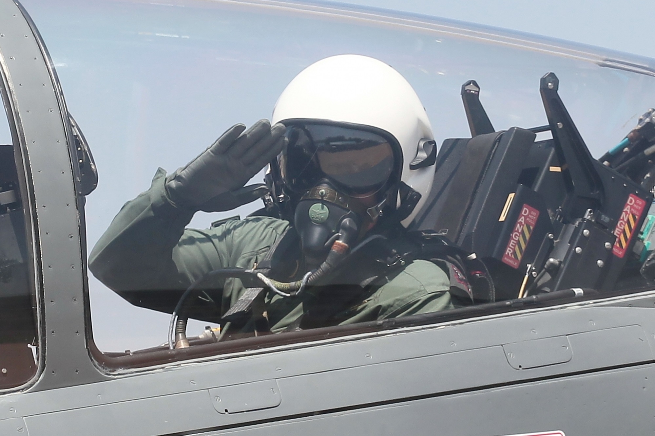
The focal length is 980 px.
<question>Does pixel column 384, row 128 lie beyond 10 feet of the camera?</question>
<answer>no</answer>
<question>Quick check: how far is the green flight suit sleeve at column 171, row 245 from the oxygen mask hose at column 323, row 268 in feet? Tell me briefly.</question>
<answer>Close to 0.8 feet.</answer>
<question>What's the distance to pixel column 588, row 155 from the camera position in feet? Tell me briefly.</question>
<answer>About 5.6 feet.</answer>
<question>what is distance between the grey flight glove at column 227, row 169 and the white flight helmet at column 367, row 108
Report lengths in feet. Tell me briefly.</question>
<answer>That's roughly 1.0 feet.</answer>
